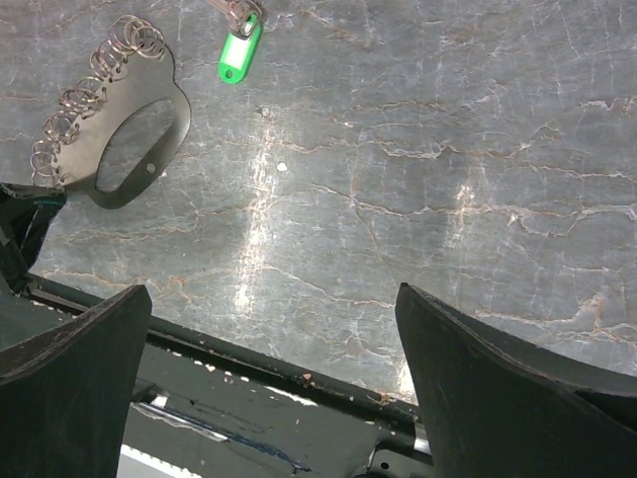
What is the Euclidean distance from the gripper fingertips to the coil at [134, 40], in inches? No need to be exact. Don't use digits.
eleven inches
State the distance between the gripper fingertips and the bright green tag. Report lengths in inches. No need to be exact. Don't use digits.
nine inches
